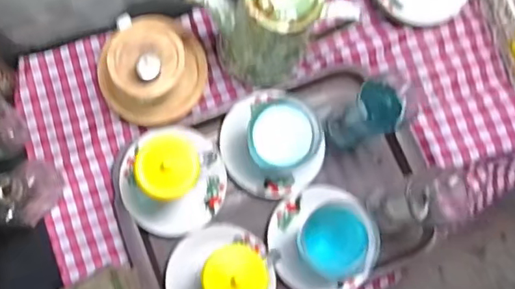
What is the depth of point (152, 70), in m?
0.647
